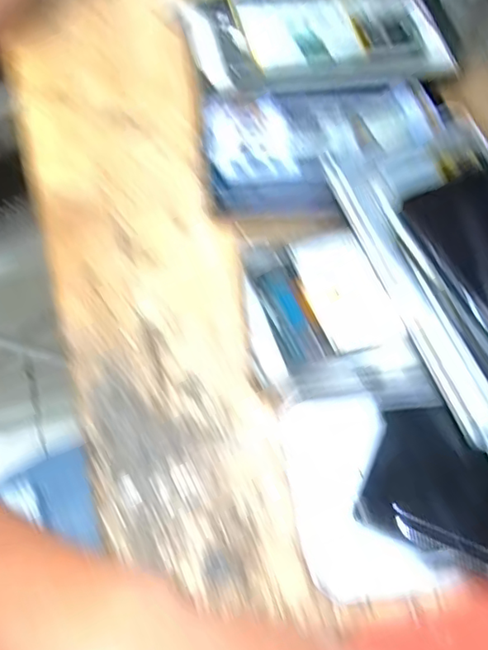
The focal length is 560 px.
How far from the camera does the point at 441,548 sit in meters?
0.266

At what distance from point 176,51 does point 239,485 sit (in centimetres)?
32.0

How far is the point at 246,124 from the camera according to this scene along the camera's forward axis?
37.8 centimetres

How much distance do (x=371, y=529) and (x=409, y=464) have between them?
3.9 cm

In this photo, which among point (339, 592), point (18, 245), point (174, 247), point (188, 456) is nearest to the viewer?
point (339, 592)

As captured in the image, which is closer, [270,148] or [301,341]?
[301,341]

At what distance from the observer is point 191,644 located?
0.635ft

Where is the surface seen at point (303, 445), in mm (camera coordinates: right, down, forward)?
(31, 63, 292)

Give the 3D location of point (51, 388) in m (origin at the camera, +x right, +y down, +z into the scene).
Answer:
(-0.359, 0.120, 1.045)

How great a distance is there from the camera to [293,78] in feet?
1.306

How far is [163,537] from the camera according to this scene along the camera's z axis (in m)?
0.275

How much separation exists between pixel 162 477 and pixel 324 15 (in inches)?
13.83

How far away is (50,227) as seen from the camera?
363mm

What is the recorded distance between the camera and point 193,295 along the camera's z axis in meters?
0.341

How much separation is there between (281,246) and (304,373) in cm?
8.1

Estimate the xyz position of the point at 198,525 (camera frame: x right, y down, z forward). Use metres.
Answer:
(-0.023, 0.101, 0.279)

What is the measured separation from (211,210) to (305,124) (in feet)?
0.290

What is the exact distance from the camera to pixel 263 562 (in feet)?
0.894

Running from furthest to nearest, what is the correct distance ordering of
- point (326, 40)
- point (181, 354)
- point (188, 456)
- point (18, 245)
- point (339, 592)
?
point (18, 245) → point (326, 40) → point (181, 354) → point (188, 456) → point (339, 592)

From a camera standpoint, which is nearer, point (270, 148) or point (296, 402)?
point (296, 402)

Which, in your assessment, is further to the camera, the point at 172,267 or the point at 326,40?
the point at 326,40

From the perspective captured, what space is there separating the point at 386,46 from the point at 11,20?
28.0 centimetres

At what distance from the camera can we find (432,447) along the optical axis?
0.957 feet
